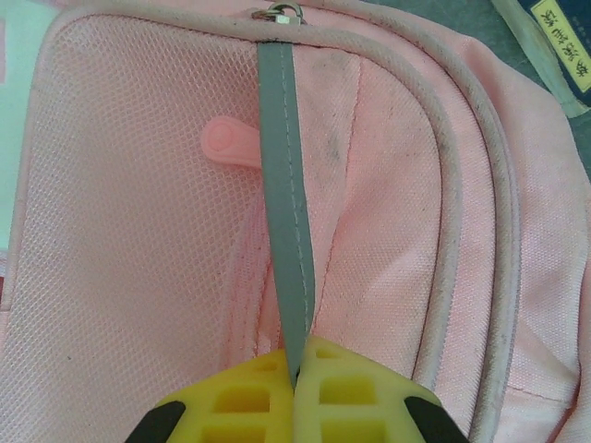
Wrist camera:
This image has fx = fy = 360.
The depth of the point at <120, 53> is 12cm.
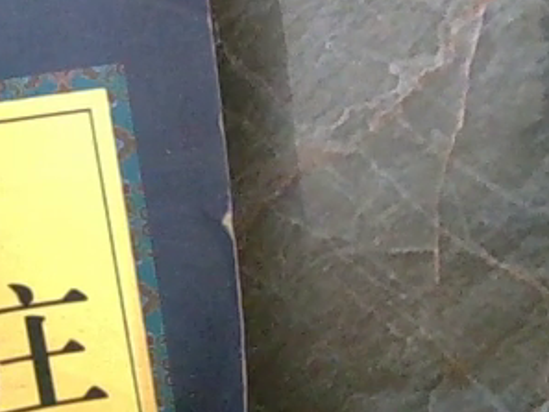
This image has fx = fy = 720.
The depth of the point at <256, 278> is 10cm.
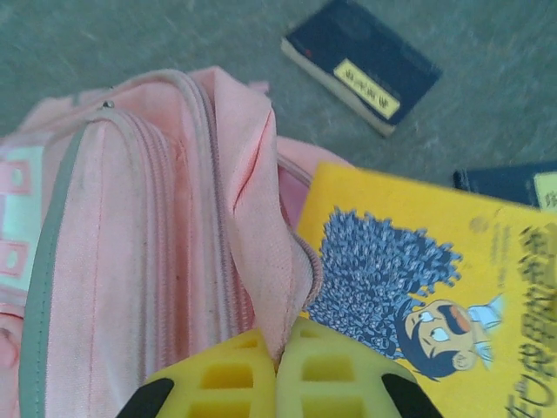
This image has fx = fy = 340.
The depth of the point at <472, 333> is 19cm.
